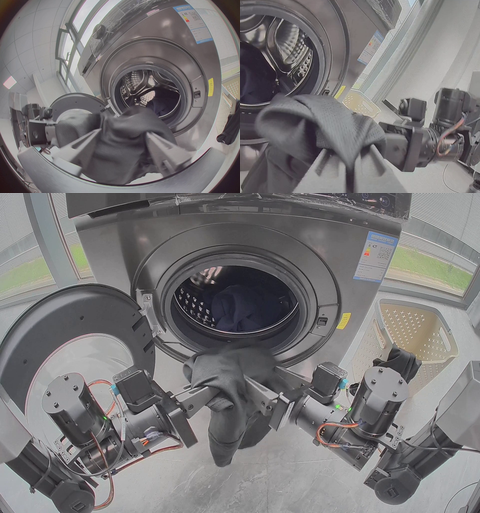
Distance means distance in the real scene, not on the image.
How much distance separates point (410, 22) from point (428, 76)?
1.029m

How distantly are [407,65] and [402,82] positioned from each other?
338 millimetres

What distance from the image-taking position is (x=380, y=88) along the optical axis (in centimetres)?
205.4

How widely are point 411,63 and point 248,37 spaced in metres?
2.476

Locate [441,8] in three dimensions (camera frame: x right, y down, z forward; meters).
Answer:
(1.713, -1.615, 1.943)

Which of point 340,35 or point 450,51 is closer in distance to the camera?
point 340,35

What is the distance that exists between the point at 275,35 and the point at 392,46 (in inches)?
72.03

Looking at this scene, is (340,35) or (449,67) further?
(449,67)

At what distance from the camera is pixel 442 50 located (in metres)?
2.066

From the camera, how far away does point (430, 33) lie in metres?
2.111

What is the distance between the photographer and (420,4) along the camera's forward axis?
5.506ft

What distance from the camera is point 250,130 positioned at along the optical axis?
0.291 m

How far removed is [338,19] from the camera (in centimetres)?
24.2

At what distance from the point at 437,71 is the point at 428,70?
17.9 cm

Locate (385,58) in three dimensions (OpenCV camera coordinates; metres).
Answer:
(0.416, -0.575, 1.964)

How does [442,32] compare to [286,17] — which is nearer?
[286,17]

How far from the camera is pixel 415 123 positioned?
188 millimetres

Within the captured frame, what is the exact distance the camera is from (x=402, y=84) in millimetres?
2429

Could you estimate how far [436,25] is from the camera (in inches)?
80.00

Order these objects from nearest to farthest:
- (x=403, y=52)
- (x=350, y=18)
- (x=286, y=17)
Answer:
(x=286, y=17) < (x=350, y=18) < (x=403, y=52)

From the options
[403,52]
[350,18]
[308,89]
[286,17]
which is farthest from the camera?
[403,52]

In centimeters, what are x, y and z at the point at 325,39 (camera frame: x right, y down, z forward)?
(-7.9, -12.5, 26.3)

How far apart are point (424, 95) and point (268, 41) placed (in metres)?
2.437
